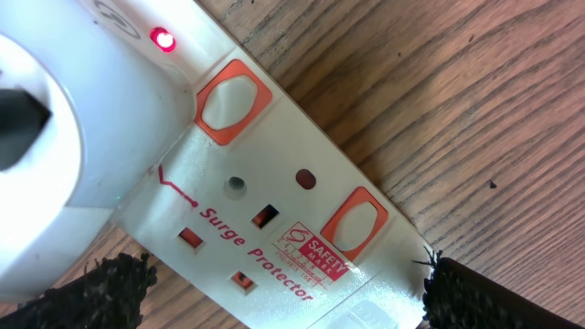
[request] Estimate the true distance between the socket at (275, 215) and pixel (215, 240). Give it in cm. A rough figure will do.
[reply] 2
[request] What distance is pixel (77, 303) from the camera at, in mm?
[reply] 65
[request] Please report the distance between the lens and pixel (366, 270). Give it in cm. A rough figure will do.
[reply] 10
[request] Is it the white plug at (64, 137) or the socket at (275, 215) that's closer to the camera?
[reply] white plug
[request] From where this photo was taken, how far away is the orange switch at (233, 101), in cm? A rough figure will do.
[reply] 8
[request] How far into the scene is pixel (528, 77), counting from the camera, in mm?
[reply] 106
